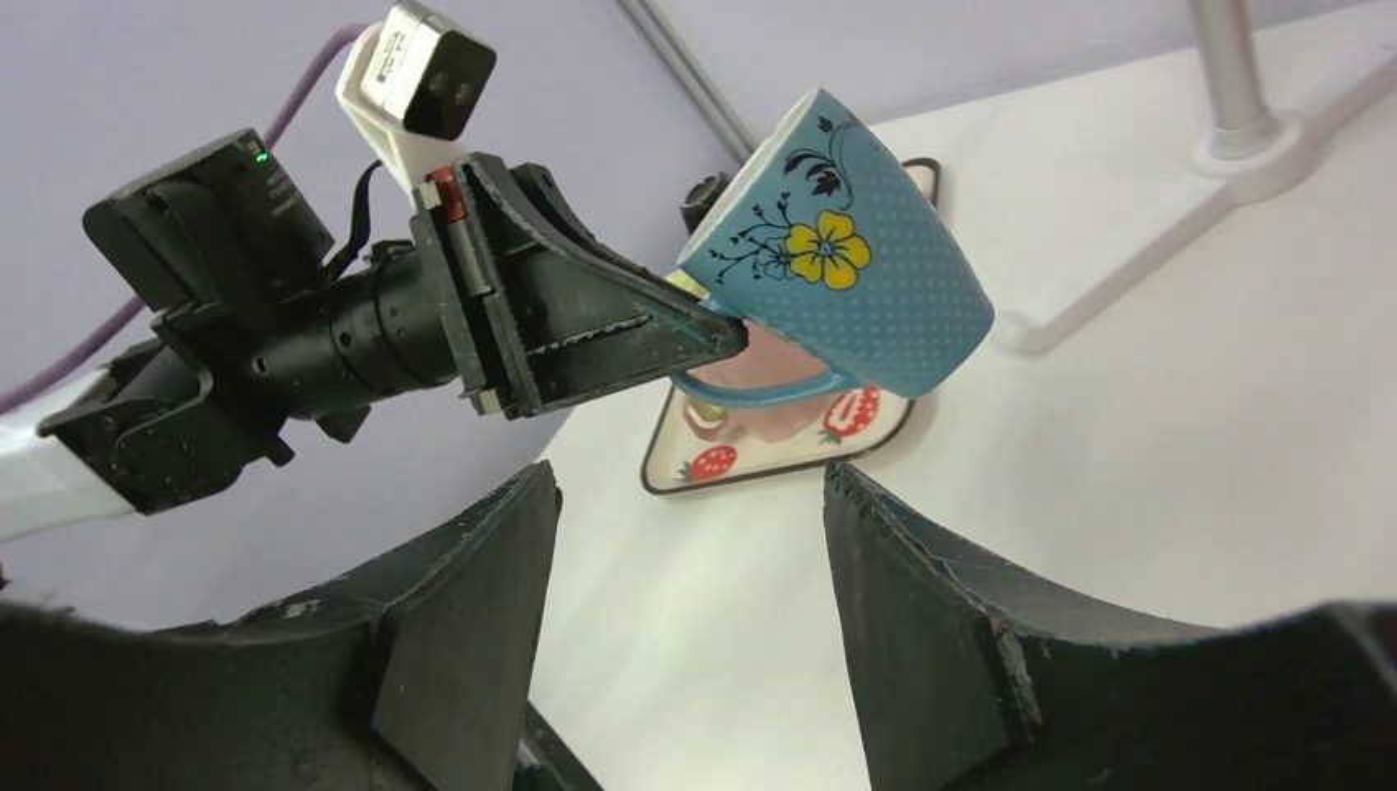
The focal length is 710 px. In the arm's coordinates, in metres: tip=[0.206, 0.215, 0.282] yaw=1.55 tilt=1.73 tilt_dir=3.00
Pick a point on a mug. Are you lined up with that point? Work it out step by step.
Mug: pixel (822, 256)
Where the gripper would land if lowered straight down: below the picture
Gap right in the picture ≈ 0.032 m
Gap up in the picture ≈ 0.108 m
Picture right, in the arm's axes = (cos(yaw), sin(yaw)) = (cos(1.55), sin(1.55)) = (0.021, 1.000)
Picture up, in the arm's axes = (-sin(yaw), cos(yaw)) = (-1.000, 0.021)
Move = gap right × picture right + gap up × picture up = 0.032 × (0.021, 1.000) + 0.108 × (-1.000, 0.021) = (-0.107, 0.034) m
Target = tip + move = (0.206, 0.215) + (-0.107, 0.034) = (0.099, 0.249) m
Length of the move = √((-0.107)² + 0.034²) = 0.112 m
Lined up (within 0.02 m)? 0.112 ≥ 0.02, so no
